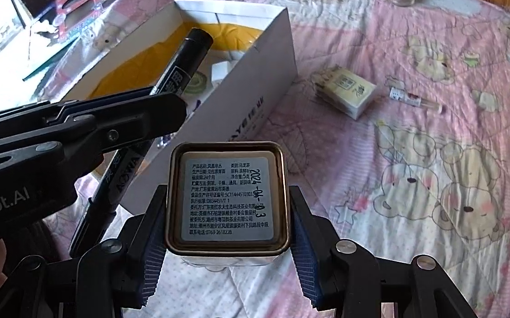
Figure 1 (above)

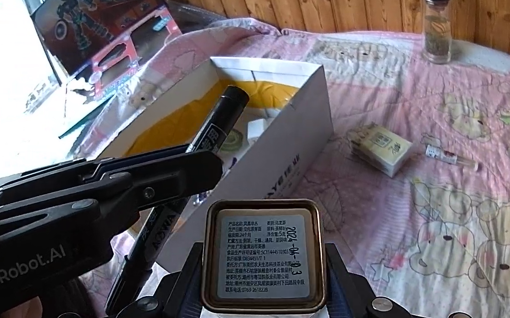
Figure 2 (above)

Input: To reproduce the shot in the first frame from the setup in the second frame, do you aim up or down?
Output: down
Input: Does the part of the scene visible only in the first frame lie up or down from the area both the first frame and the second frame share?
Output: down
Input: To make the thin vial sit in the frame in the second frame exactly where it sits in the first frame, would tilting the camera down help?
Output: yes
